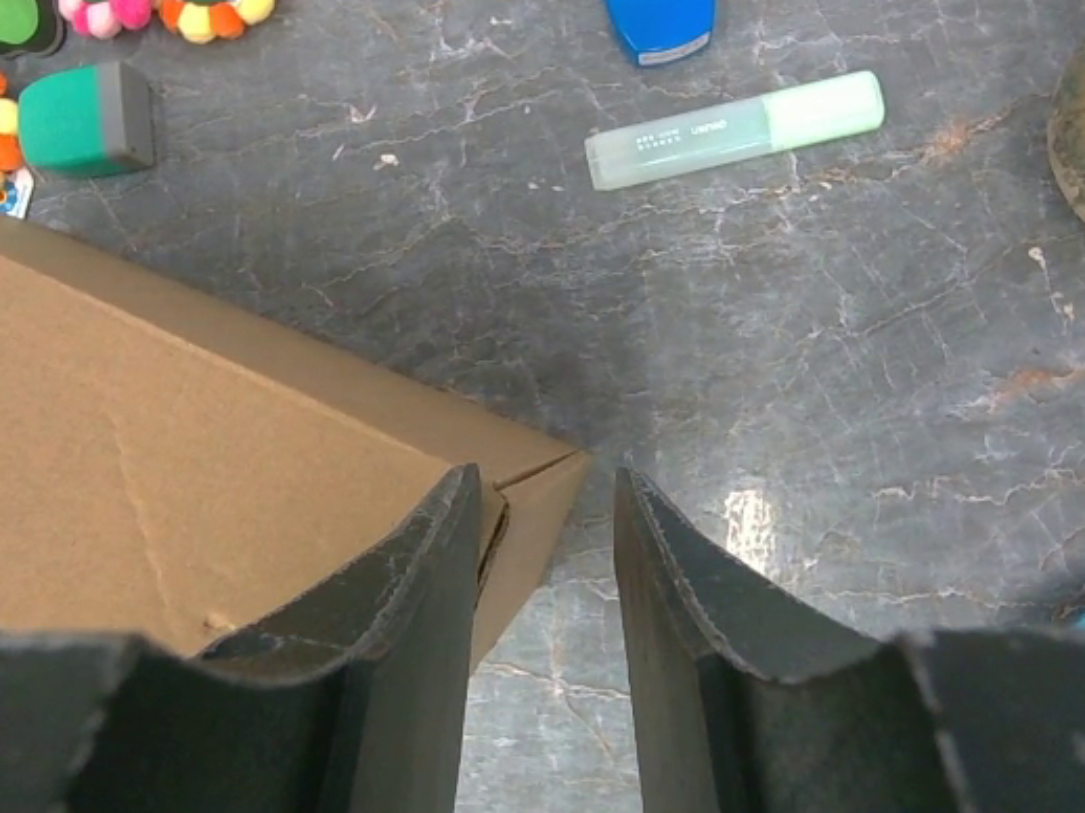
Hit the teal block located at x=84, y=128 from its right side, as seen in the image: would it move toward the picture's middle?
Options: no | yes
no
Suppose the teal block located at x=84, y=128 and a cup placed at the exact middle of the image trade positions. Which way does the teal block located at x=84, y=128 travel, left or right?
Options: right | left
right
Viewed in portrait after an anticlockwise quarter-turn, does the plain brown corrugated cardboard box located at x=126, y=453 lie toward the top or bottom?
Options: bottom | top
bottom
